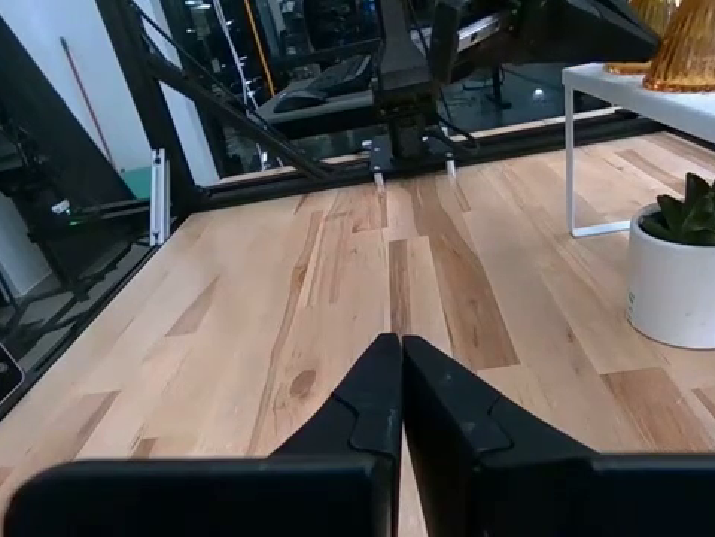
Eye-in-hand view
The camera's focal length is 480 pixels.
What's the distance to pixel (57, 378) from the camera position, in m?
0.425 metres
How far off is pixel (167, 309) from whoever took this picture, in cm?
50.3 centimetres
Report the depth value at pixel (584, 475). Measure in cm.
3.6 centimetres
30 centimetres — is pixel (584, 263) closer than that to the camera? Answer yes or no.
No
